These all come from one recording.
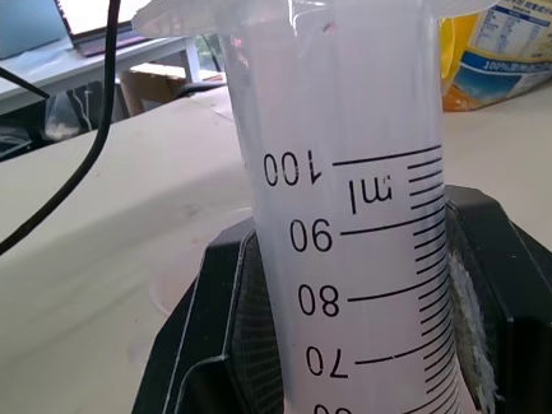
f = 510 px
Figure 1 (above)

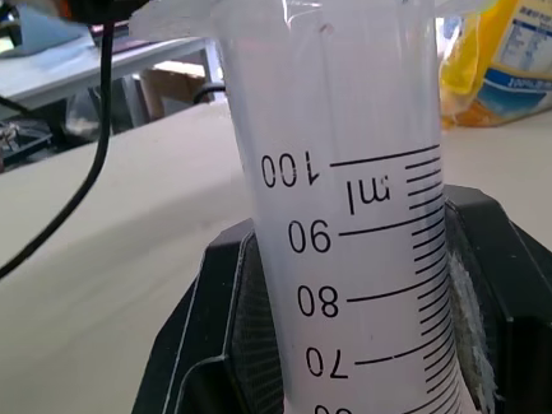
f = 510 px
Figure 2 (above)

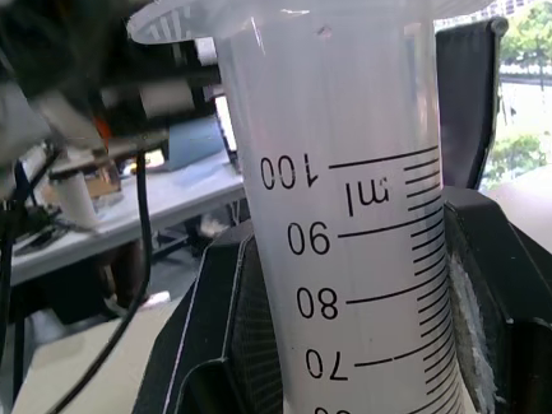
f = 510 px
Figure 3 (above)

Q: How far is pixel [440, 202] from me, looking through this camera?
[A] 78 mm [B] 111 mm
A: A
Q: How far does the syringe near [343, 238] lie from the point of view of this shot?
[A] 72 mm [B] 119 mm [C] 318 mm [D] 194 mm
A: A
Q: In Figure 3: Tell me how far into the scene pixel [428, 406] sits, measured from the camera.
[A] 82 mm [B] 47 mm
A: A
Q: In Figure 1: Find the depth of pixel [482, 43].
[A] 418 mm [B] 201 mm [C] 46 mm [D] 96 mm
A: A
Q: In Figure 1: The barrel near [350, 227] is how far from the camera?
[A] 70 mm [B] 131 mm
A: A
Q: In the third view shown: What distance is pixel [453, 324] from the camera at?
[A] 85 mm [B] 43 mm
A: A
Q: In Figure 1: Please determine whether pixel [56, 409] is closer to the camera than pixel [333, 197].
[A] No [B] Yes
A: A
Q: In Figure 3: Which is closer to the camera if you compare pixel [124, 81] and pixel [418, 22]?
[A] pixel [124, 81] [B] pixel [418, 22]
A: B
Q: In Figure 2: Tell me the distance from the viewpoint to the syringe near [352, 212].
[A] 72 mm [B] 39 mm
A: A
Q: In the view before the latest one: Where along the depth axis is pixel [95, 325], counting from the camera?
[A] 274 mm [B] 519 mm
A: A
